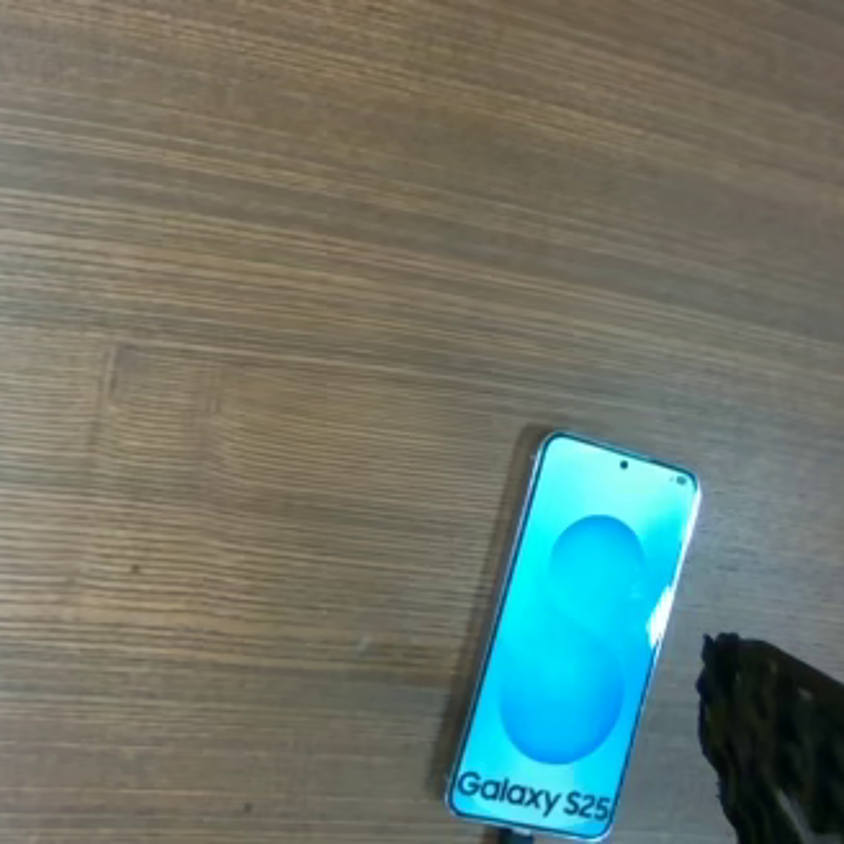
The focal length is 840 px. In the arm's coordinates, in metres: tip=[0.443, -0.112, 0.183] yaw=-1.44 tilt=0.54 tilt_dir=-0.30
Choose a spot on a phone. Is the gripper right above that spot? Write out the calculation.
Phone: pixel (611, 508)
Spot straight below the gripper: (188, 496)
Offset right in the image: about 0.157 m
Offset up in the image: about -0.007 m
Image right, in the arm's axes = (cos(yaw), sin(yaw)) = (cos(-1.44), sin(-1.44)) = (0.130, -0.991)
Image up, in the arm's axes = (-sin(yaw), cos(yaw)) = (0.991, 0.130)
Move = offset right * image right + offset up * image up = 0.157 * (0.130, -0.991) + (-0.007) * (0.991, 0.130) = (0.013, -0.156) m
New position = tip + move = (0.443, -0.112) + (0.013, -0.156) = (0.456, -0.268) m
Length of the move = sqrt(0.013^2 + (-0.156)^2) = 0.157 m
Lined up (within 0.02 m)? 0.157 >= 0.02, so no
